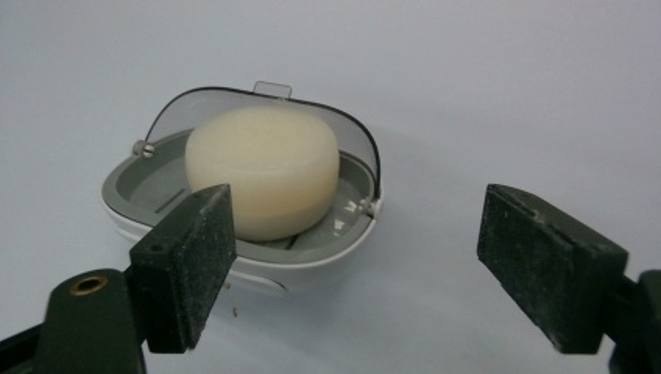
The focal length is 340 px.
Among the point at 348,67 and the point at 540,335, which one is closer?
the point at 540,335

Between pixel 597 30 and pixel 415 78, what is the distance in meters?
0.12

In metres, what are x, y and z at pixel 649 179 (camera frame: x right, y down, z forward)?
(0.165, -0.003, 0.174)

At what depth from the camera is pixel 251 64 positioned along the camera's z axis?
0.867ft

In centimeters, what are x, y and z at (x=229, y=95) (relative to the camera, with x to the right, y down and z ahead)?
(-4.9, -4.5, 16.6)

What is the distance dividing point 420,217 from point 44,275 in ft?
0.74

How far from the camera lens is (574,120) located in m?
0.20

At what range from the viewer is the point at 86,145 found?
9.90 inches

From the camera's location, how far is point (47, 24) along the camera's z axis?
1.133 ft

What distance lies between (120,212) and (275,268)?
0.07m

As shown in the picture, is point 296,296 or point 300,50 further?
point 300,50

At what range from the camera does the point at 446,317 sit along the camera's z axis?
15.9 cm

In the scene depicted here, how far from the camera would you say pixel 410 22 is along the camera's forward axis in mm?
257

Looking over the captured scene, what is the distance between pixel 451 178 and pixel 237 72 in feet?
0.58

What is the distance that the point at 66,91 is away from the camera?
0.942 ft

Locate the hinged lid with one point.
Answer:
[265, 106]

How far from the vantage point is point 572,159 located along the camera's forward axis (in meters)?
0.19

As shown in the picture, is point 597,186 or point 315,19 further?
point 315,19
